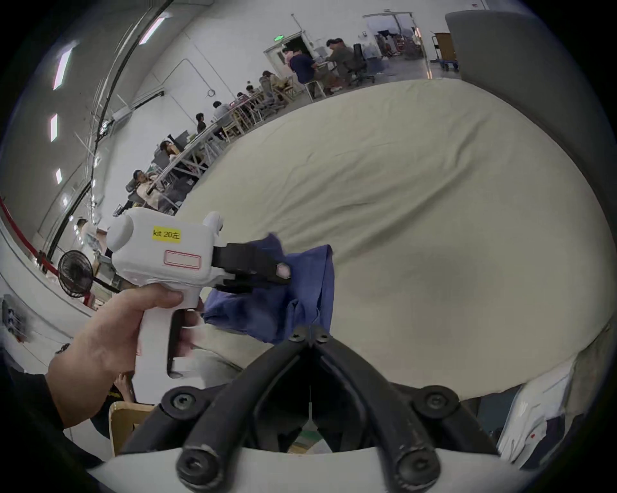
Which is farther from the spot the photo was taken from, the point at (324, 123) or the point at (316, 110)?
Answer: the point at (316, 110)
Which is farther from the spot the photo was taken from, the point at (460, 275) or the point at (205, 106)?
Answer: the point at (205, 106)
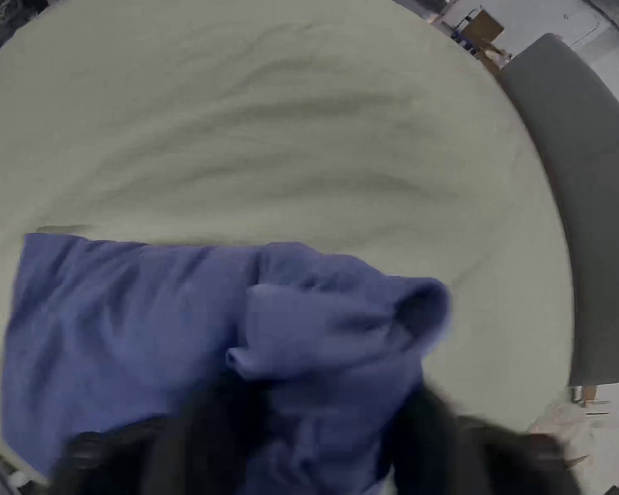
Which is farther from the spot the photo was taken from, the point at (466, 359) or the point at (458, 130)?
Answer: the point at (458, 130)
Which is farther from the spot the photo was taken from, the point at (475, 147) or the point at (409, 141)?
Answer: the point at (475, 147)
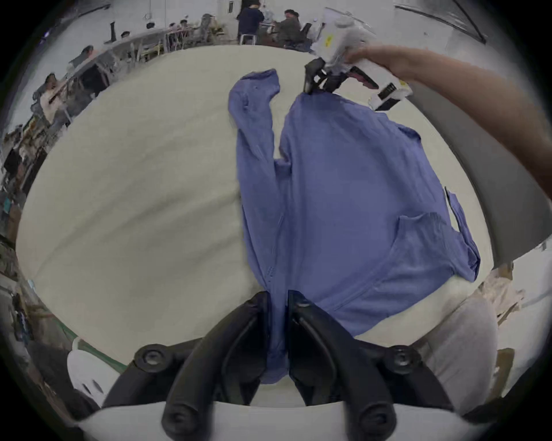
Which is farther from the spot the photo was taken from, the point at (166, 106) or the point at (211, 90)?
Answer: the point at (211, 90)
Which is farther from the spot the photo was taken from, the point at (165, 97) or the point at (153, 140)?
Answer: the point at (165, 97)
